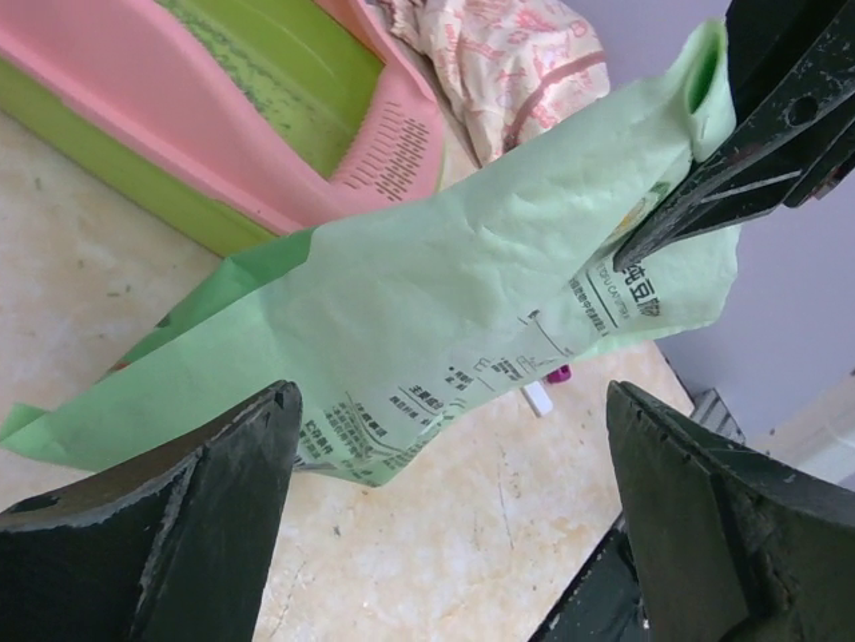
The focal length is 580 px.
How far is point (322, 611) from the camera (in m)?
0.380
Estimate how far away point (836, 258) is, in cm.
75.6
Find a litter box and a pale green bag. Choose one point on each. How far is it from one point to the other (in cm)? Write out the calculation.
Litter box: at (243, 107), depth: about 35.1 cm
Pale green bag: at (416, 306), depth: about 19.3 cm
Gap in the image plane: about 17.0 cm
Depth gap = 35.1 - 19.3 = 15.8 cm
Total distance = sqrt(gap in the image plane^2 + depth gap^2) = sqrt(17.0^2 + 15.8^2) = 23.2 cm
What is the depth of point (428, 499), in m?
0.474
